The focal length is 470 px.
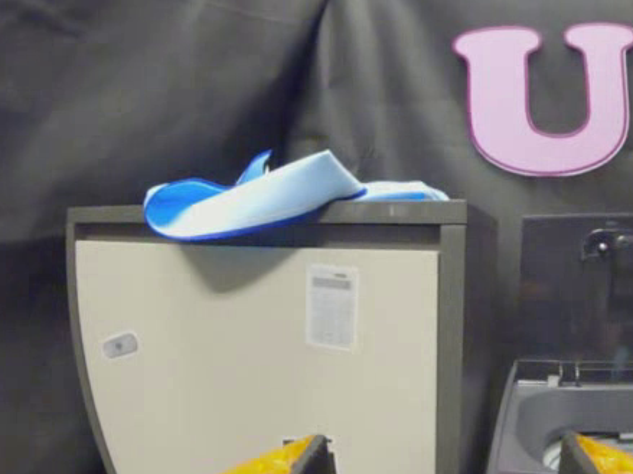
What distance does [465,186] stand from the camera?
73.5cm

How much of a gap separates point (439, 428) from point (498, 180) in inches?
21.59

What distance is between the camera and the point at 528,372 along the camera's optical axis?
50.4 cm

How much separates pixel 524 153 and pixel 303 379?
0.568 m

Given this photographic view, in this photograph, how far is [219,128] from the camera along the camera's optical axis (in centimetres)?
64.6

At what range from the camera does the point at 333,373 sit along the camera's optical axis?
297 millimetres

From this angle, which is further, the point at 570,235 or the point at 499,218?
the point at 499,218

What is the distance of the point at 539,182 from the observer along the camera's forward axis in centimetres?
67.5

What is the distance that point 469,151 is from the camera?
73.0 cm

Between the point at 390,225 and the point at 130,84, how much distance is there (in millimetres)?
426

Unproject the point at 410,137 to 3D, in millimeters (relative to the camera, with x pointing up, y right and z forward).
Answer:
(194, 152, 775)

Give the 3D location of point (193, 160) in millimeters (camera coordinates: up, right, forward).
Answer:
(115, -168, 614)

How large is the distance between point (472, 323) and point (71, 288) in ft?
1.179

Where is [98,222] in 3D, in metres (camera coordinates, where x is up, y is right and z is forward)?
(0.016, -0.199, 0.395)

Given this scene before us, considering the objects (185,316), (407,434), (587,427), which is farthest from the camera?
(587,427)

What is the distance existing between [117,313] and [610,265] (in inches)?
20.34

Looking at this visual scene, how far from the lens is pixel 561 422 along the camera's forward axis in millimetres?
446

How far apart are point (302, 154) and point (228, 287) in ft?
1.680

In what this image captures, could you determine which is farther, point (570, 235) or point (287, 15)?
point (287, 15)

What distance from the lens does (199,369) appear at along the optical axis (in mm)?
344

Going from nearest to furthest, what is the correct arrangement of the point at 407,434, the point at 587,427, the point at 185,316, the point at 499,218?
the point at 407,434
the point at 185,316
the point at 587,427
the point at 499,218

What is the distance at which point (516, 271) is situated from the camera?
0.548m

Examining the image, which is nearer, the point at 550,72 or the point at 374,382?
the point at 374,382
